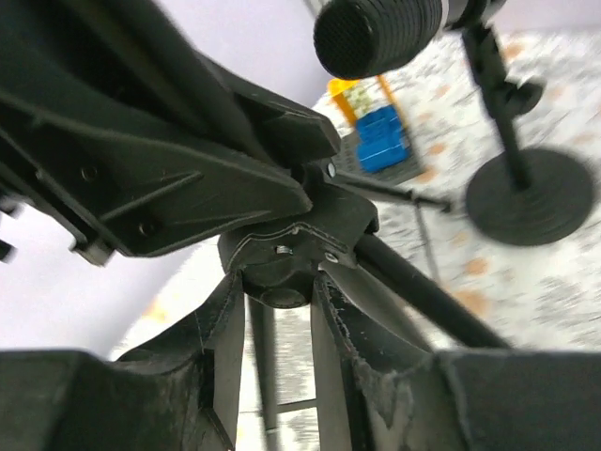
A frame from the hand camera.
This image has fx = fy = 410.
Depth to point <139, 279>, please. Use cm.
67 cm.

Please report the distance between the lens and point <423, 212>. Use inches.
I'd estimate 18 in.

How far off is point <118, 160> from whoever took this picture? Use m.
About 0.14 m.

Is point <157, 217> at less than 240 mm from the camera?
Yes.

